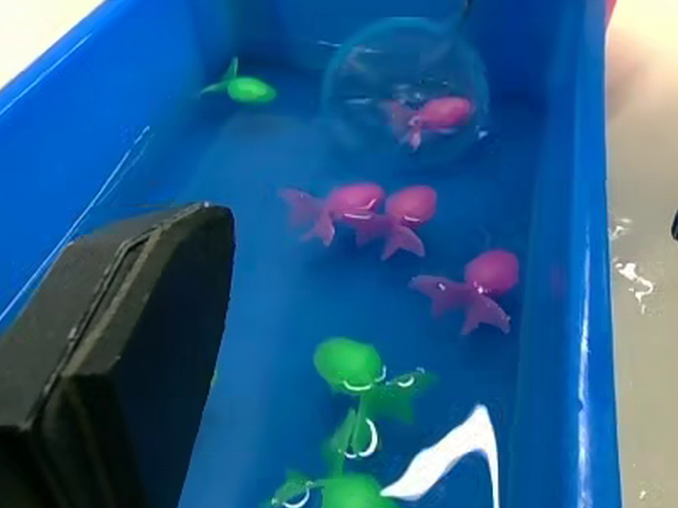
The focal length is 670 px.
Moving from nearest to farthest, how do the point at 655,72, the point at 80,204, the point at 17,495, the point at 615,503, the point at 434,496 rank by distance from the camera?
the point at 17,495, the point at 615,503, the point at 434,496, the point at 80,204, the point at 655,72

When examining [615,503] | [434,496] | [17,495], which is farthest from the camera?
[434,496]

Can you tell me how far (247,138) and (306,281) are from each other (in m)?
0.096

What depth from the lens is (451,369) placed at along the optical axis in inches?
8.05

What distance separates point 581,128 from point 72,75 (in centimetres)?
17.3

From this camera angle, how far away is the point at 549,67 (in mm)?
289

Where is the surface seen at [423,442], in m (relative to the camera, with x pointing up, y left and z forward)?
(-0.054, -0.024, 0.188)

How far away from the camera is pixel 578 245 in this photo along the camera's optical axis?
0.162 meters

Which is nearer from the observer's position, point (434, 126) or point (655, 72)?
point (434, 126)

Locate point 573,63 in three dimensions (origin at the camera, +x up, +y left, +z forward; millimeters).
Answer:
(68, -84, 232)

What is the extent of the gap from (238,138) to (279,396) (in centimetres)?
14.0

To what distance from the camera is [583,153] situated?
0.610 feet

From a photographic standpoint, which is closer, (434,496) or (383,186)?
(434,496)

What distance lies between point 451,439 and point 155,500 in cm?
13.2

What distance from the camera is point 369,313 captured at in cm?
22.2

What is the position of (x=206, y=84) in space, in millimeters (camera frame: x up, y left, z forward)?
(80, 62, 327)

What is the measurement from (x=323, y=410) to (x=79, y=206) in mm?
124

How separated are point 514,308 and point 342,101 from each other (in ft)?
0.460

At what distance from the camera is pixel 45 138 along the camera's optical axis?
23.5 centimetres

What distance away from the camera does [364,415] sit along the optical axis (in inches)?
7.49

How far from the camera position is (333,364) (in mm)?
194

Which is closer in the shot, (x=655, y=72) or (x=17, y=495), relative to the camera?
(x=17, y=495)

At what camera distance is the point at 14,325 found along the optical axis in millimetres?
64
